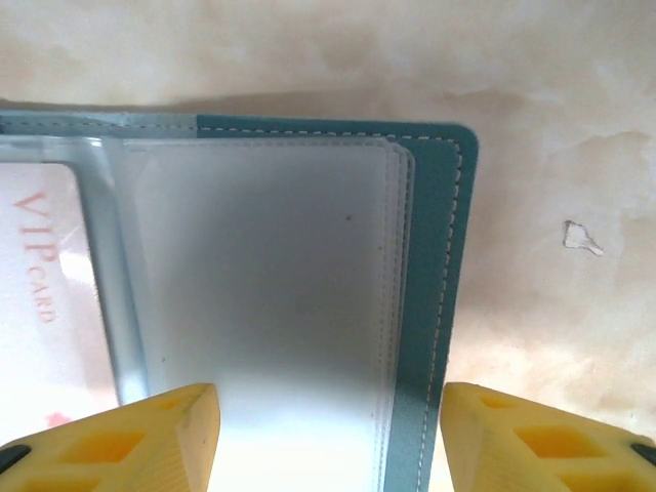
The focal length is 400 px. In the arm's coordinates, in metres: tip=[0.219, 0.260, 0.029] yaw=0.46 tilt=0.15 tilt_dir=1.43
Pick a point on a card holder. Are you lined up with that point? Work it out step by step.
Card holder: pixel (277, 256)
Going straight down, the gripper lands at: (327, 375)
Error right in the image ≈ -0.011 m
Error up in the image ≈ 0.032 m
Image right, in the arm's axes = (cos(yaw), sin(yaw)) = (cos(0.46), sin(0.46)) = (0.896, 0.444)
Image up, in the arm's axes = (-sin(yaw), cos(yaw)) = (-0.444, 0.896)
Move = error right · image right + error up · image up = -0.011 · (0.896, 0.444) + 0.032 · (-0.444, 0.896) = (-0.024, 0.024) m
New position = tip + move = (0.219, 0.260) + (-0.024, 0.024) = (0.195, 0.284) m
Length of the move = √((-0.024)² + 0.024²) = 0.034 m
Lined up (within 0.02 m)? 0.034 ≥ 0.02, so no
